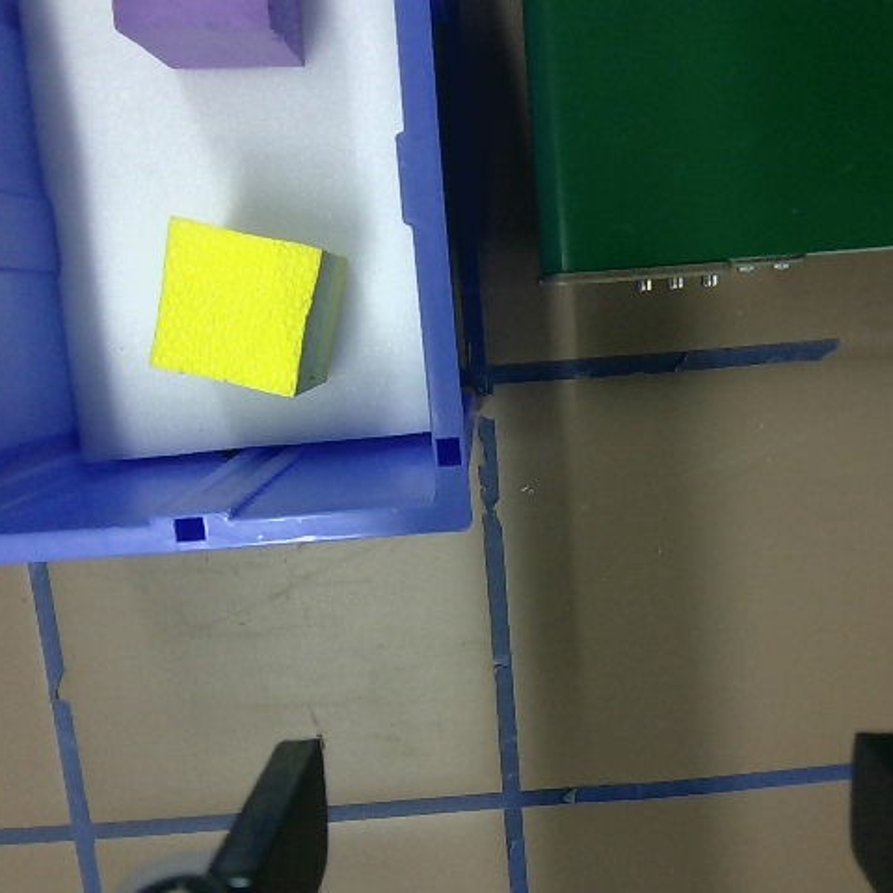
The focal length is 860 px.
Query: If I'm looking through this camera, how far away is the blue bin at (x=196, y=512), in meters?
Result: It's about 0.308 meters away.
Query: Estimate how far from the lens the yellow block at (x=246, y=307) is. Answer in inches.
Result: About 13.5 inches.
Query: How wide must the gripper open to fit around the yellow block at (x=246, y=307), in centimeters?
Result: It measures about 5.9 centimeters.
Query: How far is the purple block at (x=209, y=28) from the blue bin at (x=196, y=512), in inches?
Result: Somewhere around 7.3 inches.
